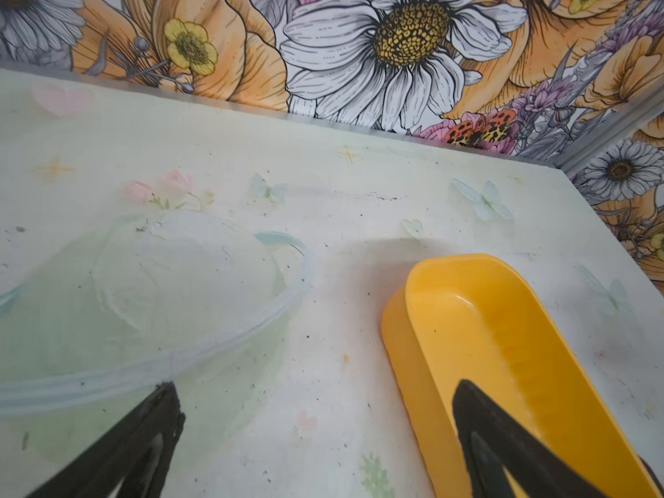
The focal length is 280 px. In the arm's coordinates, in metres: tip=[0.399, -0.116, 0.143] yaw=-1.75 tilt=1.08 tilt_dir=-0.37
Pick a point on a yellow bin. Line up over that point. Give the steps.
Yellow bin: pixel (467, 324)
Where the gripper would land: (259, 421)
Error right in the image ≈ 0.220 m
Error up in the image ≈ 0.090 m
Image right, in the arm's axes = (cos(yaw), sin(yaw)) = (cos(-1.75), sin(-1.75)) = (-0.178, -0.984)
Image up, in the arm's axes = (-sin(yaw), cos(yaw)) = (0.984, -0.178)
Move = error right * image right + error up * image up = 0.220 * (-0.178, -0.984) + 0.090 * (0.984, -0.178) = (0.049, -0.233) m
New position = tip + move = (0.399, -0.116) + (0.049, -0.233) = (0.448, -0.349) m
Distance to move = sqrt(0.049^2 + (-0.233)^2) = 0.238 m
Lined up before the move (within 0.02 m)? 0.238 >= 0.02, so no
